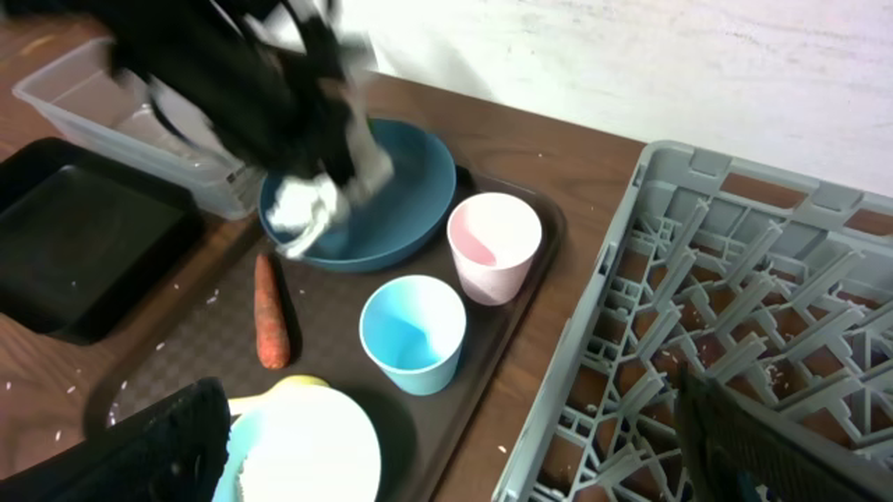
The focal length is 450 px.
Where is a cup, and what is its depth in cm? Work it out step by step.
Pixel: (494, 229)
Edge pixels: (467, 293), (510, 195)
Size in the image = √((510 - 467)² + (293 - 195)²) = 107 px
Real size ≈ 9.3 cm
Distance from the camera = focal length · real size / size in the image = 450 · 9.3 / 107 = 39.1 cm
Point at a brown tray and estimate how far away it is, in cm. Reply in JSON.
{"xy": [209, 343], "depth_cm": 41.6}
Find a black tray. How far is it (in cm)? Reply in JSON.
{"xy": [101, 223], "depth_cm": 51.4}
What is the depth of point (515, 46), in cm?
52.5
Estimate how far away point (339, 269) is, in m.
0.411
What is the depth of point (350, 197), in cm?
37.6
